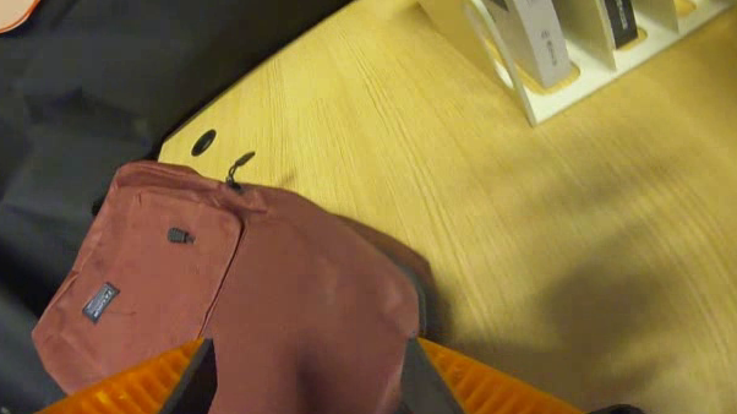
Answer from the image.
From the look of it, the spot at pixel (x=159, y=317) is 28.8 centimetres from the camera.
From the look of it, the spot at pixel (x=115, y=206) is 38.4 centimetres from the camera.
From the look of it, the spot at pixel (x=584, y=342) is 18.5 centimetres from the camera.
